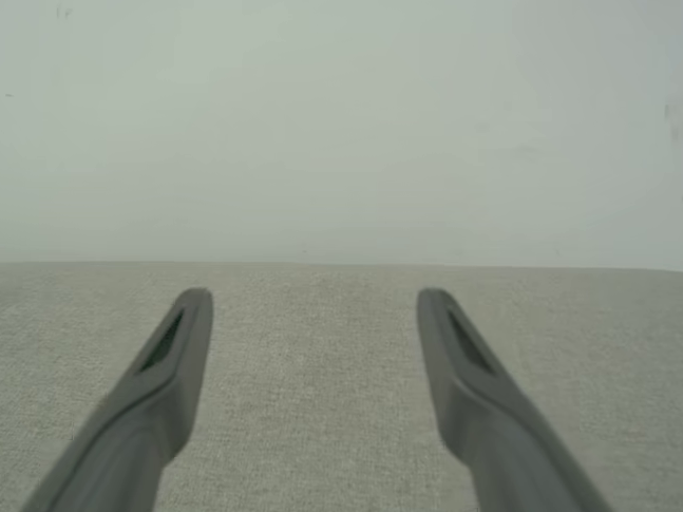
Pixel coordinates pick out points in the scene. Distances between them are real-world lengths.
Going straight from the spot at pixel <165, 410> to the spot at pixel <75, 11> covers 67.6cm.
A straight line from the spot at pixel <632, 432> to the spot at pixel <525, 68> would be 43.0cm long.
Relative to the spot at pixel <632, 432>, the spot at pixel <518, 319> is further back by 10.7cm.
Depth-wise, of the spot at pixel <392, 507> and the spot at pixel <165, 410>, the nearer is the spot at pixel <165, 410>.
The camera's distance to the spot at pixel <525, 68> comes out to 58.8cm.
